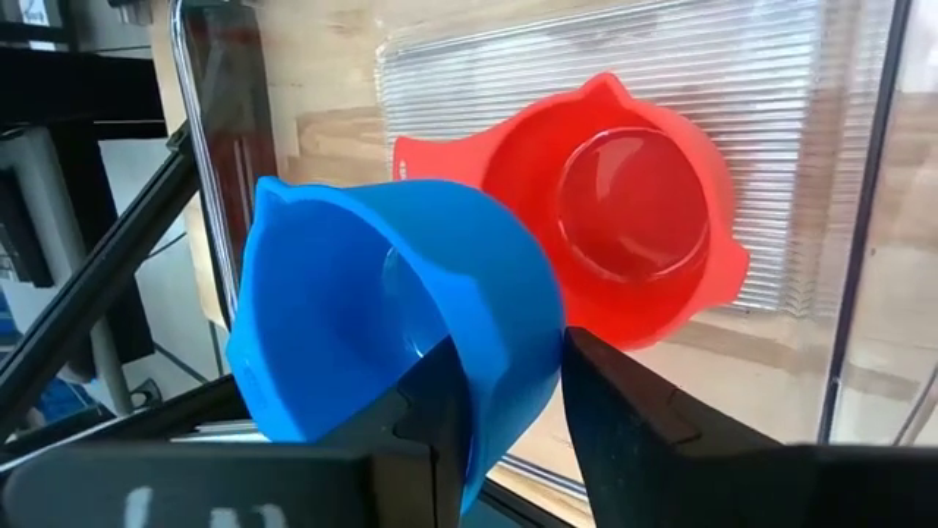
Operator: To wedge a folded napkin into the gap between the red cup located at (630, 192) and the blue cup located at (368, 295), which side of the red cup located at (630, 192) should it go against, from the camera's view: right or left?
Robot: Left
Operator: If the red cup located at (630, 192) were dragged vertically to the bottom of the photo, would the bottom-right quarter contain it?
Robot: Yes
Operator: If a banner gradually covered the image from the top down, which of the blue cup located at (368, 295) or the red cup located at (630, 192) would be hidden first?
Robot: The red cup
